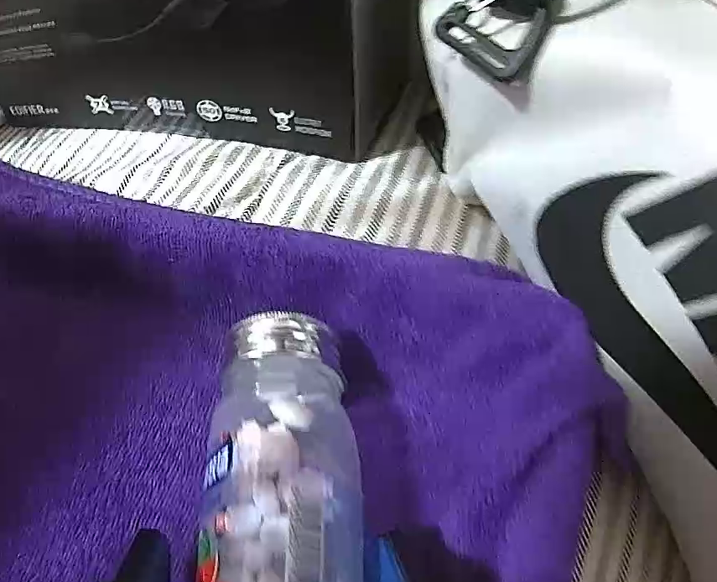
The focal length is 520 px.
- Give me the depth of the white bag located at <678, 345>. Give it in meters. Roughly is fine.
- Depth: 0.10 meters.
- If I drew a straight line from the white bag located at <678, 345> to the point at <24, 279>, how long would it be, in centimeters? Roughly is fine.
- 21 centimeters or so.
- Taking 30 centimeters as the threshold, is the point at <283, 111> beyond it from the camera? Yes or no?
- No.
